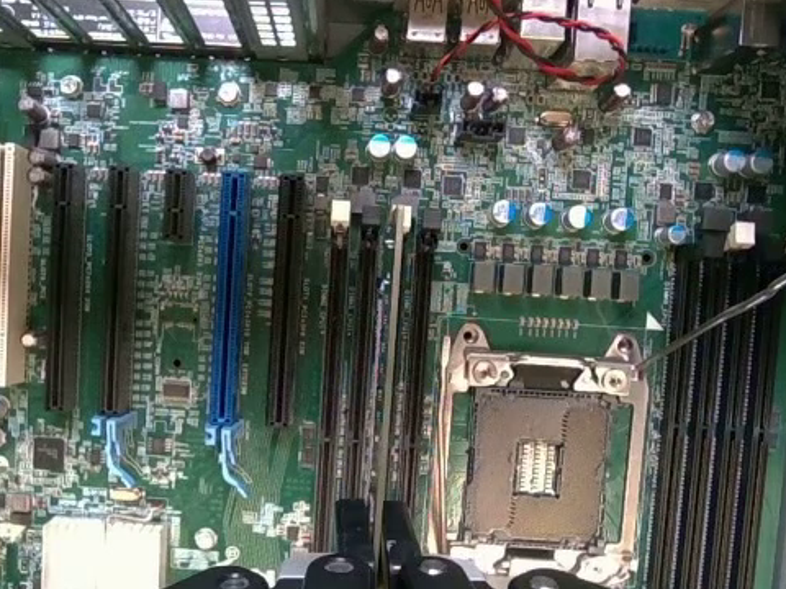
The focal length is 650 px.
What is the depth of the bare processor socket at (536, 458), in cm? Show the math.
True span: about 7.6 cm
Opposite edges: (437, 451), (642, 467)
Span in the image = sqrt((642 - 437)^2 + (467 - 451)^2) = 206 px
Distance from the camera = focal length * true span / span in the image = 650 * 7.6 / 206 = 24.0 cm
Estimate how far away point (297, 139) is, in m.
0.236
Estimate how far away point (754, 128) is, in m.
0.231
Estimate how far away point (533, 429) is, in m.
0.236
